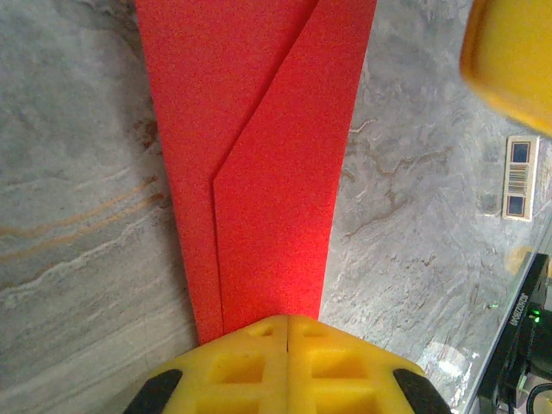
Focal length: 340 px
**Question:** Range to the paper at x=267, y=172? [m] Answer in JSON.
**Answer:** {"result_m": 0.080}

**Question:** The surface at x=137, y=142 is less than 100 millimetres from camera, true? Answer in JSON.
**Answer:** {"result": true}

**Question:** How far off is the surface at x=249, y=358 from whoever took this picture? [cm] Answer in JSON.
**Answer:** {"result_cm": 7.0}

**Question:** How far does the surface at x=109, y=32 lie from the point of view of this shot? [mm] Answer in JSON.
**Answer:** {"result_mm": 58}

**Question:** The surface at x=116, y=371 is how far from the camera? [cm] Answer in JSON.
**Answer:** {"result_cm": 6.5}

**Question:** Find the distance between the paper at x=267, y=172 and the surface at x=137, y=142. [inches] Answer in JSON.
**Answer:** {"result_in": 1.2}

